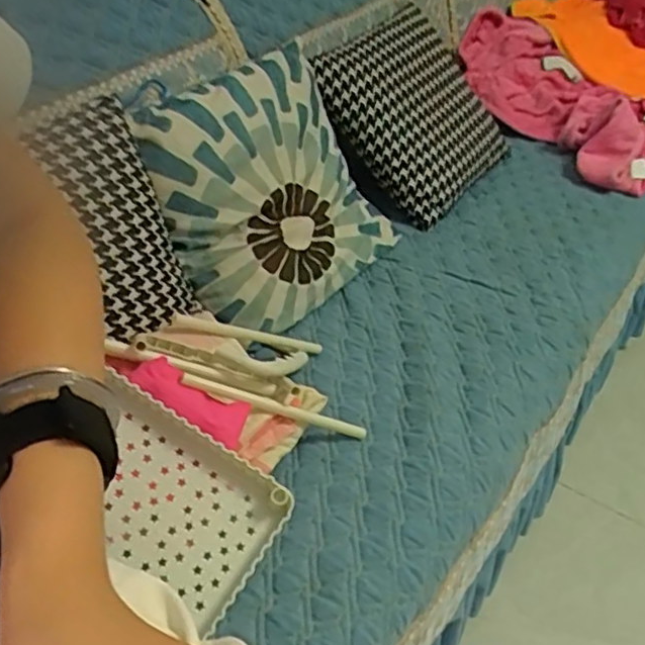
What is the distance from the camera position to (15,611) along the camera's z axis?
231 mm

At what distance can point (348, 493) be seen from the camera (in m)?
0.77

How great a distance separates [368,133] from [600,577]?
841mm

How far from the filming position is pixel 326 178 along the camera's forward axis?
3.496 feet

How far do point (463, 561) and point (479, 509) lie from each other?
62 millimetres

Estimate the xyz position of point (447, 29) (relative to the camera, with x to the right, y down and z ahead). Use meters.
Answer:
(0.289, -0.676, 1.588)

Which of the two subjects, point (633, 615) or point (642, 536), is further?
point (642, 536)

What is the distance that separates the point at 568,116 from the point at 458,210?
453 mm

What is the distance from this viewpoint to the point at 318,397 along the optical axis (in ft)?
2.75

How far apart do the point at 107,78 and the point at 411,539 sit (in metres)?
0.69

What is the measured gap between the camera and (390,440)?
0.83m

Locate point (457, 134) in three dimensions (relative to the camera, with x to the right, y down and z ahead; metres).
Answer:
(0.265, -0.368, 1.348)

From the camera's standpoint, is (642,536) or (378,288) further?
(642,536)

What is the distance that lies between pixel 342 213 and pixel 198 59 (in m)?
0.31

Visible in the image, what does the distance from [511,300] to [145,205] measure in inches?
22.11

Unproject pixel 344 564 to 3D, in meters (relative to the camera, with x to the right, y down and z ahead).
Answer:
(0.022, 0.245, 0.698)

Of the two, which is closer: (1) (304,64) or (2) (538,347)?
(2) (538,347)

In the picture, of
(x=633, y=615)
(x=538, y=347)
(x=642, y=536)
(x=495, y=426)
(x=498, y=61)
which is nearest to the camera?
(x=495, y=426)

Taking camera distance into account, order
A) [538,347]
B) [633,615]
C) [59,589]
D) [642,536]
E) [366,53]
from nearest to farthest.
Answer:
[59,589] → [538,347] → [633,615] → [642,536] → [366,53]

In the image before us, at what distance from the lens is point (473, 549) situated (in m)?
0.79

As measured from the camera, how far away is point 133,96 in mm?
918

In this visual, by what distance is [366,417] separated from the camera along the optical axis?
33.95 inches

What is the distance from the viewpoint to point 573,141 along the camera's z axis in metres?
1.42
